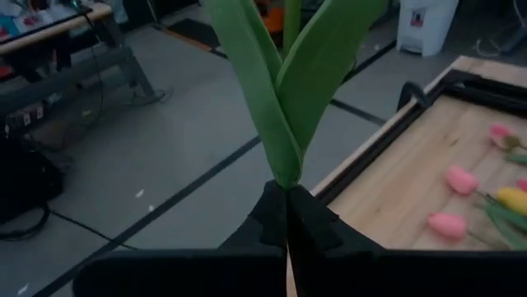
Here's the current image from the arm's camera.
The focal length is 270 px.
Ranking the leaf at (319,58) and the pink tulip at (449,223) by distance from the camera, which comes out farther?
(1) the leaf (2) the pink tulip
2
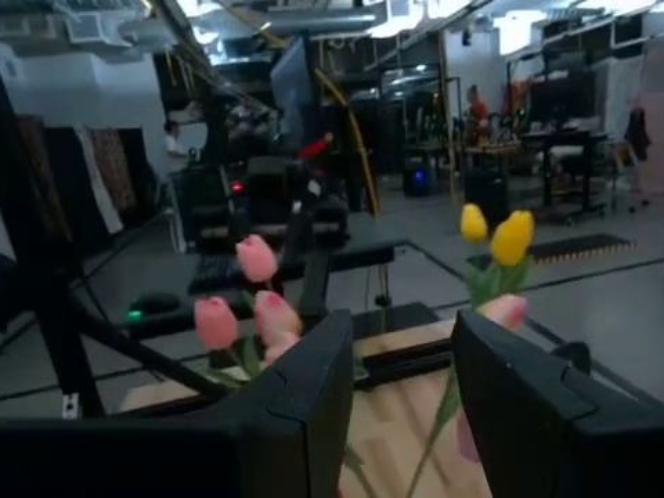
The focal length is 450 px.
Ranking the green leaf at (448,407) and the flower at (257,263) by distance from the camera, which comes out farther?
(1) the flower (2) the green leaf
1
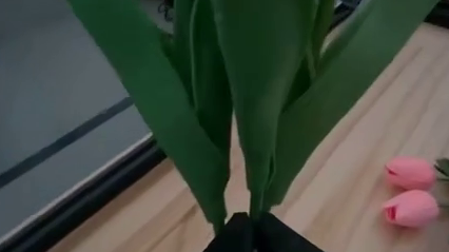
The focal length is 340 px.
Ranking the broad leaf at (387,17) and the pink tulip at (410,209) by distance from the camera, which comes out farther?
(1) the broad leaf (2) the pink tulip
2
